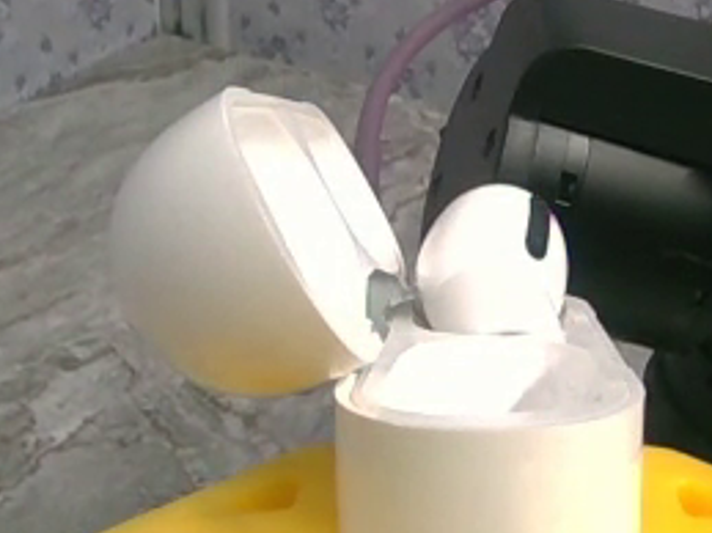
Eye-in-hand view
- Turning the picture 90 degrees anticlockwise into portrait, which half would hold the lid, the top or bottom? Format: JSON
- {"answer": "bottom"}
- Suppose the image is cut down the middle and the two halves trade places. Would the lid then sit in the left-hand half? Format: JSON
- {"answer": "no"}
